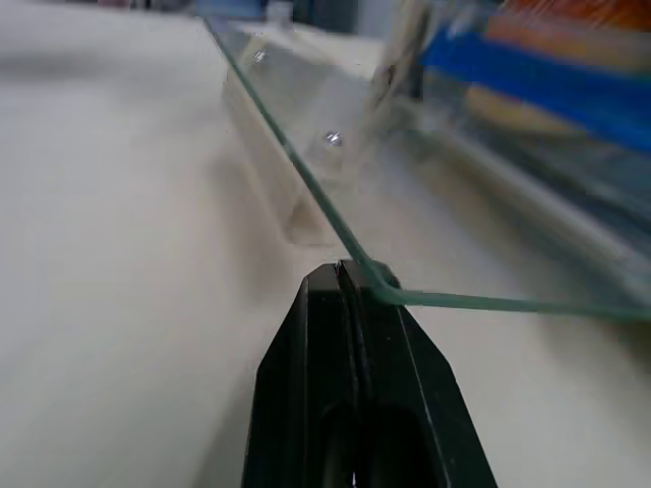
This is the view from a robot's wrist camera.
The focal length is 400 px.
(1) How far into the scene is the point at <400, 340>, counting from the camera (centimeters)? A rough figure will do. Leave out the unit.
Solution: 7
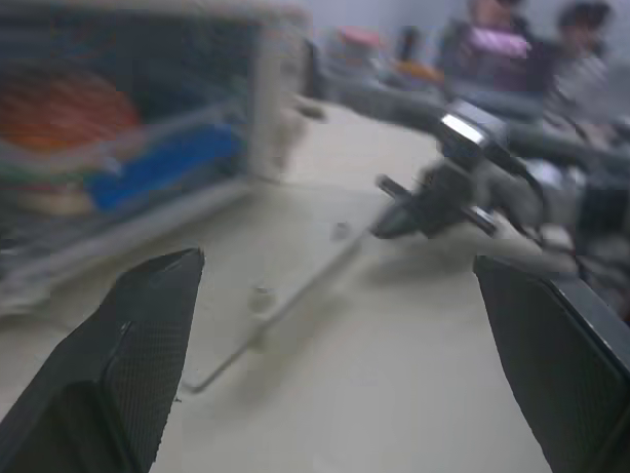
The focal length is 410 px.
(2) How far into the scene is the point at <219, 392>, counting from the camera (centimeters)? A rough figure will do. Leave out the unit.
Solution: 22
